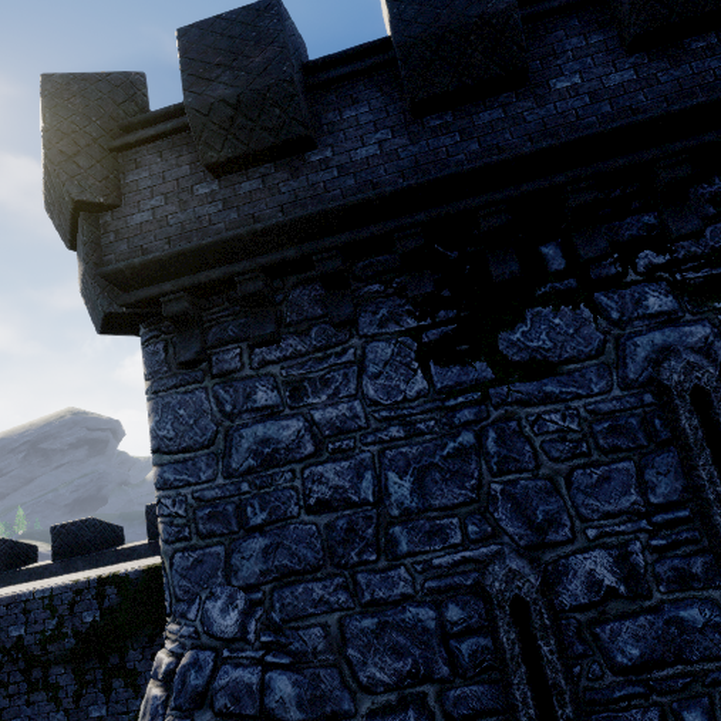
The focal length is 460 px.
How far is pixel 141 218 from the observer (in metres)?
5.93

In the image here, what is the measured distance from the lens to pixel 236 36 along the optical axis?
5.41 m

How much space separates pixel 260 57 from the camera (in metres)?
5.28

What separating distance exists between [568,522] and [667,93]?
15.7 feet

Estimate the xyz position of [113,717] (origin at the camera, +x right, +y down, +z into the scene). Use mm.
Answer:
(-4138, 6017, 8246)

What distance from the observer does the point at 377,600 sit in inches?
199

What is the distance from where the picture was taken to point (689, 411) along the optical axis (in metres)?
4.50

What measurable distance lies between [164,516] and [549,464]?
4.61 metres

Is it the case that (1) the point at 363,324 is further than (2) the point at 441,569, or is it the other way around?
(1) the point at 363,324

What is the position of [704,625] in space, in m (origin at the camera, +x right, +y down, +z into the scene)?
(3.38, 2.59, 4.30)

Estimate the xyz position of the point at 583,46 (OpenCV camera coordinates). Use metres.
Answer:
(2.59, -3.64, 4.96)

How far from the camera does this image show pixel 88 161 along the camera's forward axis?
596 cm

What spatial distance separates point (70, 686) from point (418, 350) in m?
8.69

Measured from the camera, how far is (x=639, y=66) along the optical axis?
4.78 meters

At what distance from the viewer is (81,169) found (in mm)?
5887

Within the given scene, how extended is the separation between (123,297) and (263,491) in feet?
9.73

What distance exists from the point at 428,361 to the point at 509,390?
976 mm

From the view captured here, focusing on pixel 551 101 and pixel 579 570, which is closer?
pixel 579 570

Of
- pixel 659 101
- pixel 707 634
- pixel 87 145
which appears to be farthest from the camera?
pixel 87 145

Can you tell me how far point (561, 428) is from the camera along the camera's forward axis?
4.87 m

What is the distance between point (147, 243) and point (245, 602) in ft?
14.5

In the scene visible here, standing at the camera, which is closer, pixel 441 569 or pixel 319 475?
pixel 441 569

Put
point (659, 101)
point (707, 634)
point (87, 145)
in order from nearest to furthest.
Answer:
point (707, 634) < point (659, 101) < point (87, 145)
